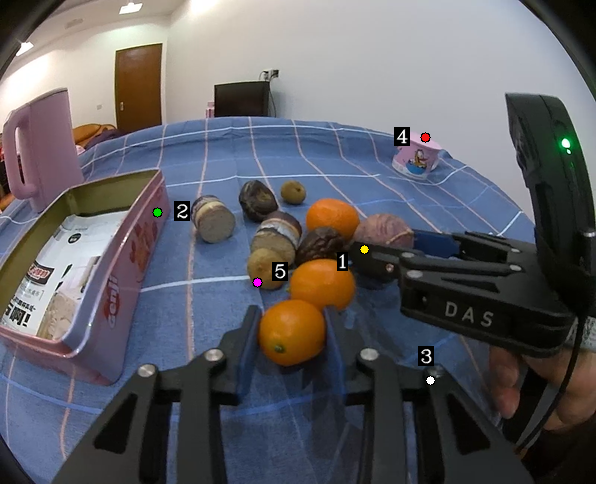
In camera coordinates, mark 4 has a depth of 15.7 inches.
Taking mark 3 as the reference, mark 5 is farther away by 3.4 inches.
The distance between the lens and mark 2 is 7.2 inches.
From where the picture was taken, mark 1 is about 5.6 inches away.
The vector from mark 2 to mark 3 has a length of 8.9 inches.
